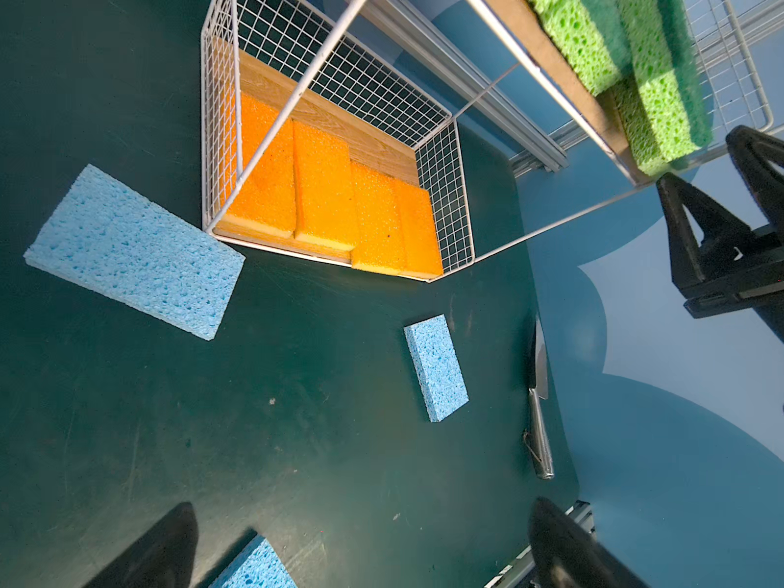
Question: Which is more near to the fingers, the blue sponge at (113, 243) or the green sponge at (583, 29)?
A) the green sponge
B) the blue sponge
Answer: A

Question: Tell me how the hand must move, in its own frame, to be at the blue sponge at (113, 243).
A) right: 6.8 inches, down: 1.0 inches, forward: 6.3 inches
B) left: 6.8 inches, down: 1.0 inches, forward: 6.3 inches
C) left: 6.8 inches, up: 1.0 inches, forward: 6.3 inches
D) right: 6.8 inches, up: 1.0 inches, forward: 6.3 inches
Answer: C

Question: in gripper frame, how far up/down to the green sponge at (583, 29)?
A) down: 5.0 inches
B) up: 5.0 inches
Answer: B

